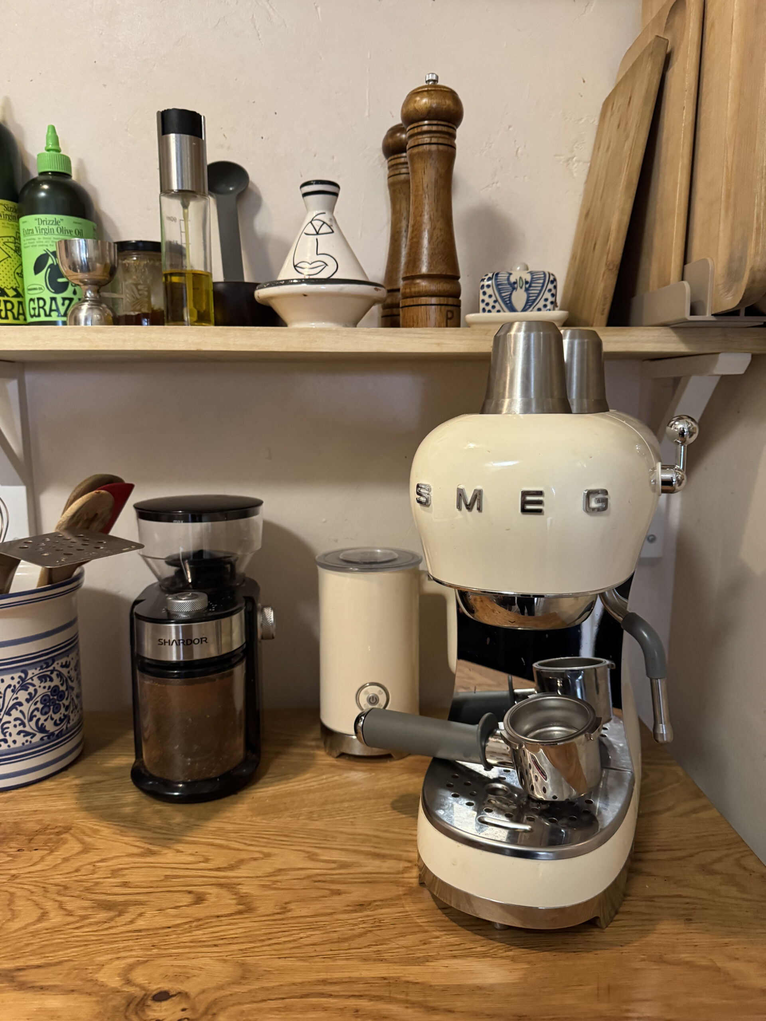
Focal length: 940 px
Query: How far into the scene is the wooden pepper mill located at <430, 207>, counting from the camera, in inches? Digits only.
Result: 44.1
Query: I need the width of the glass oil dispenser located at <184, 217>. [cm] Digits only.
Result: 5.7
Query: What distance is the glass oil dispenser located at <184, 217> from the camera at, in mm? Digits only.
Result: 1145
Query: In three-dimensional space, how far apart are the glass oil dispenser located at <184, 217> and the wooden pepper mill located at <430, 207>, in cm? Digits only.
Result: 30.0
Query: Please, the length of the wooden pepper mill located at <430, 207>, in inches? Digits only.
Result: 11.8
